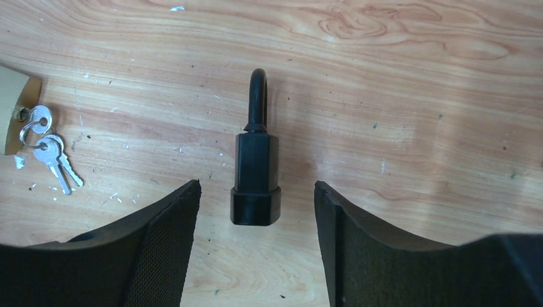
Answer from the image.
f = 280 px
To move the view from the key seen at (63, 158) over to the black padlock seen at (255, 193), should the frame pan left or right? right
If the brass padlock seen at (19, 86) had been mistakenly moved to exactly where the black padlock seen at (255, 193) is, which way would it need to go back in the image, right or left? left
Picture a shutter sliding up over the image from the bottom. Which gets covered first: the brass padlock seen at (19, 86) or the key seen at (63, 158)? the key
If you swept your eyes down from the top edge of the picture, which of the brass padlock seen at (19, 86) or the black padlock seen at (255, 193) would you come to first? the brass padlock
